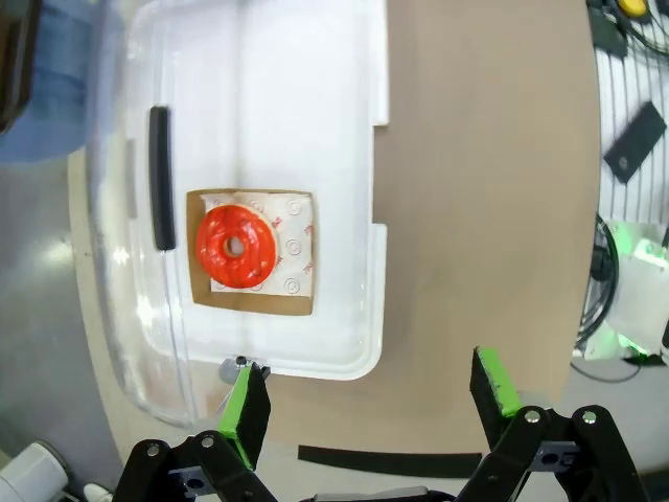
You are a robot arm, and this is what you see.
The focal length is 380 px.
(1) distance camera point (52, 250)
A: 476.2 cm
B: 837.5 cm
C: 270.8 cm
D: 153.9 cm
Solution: D: 153.9 cm
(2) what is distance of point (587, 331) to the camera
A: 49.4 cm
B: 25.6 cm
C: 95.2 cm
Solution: A: 49.4 cm
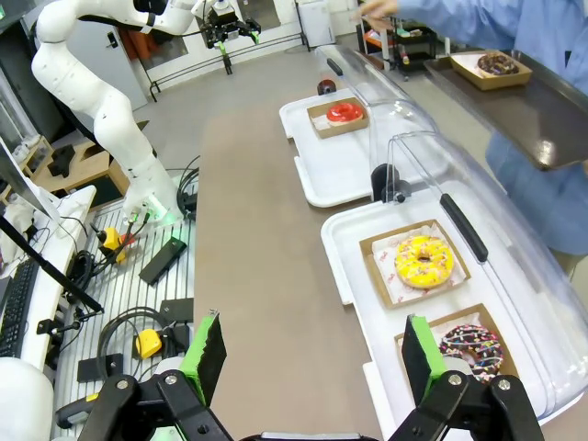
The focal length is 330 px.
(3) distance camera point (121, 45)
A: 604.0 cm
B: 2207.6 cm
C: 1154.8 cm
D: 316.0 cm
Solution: D: 316.0 cm
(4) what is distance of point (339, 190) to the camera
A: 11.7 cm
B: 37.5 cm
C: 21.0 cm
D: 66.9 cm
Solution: D: 66.9 cm
